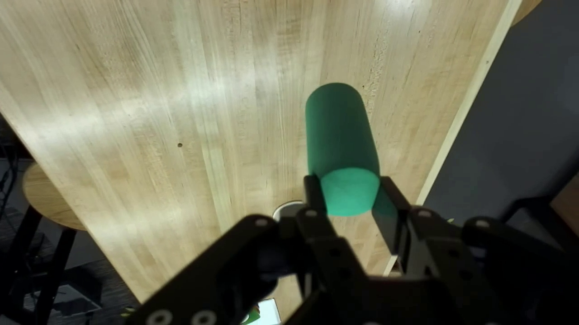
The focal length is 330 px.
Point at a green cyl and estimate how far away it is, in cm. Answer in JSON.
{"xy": [342, 155], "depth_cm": 15.9}
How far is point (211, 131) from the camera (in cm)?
44.3
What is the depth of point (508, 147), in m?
2.042
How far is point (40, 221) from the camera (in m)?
1.710
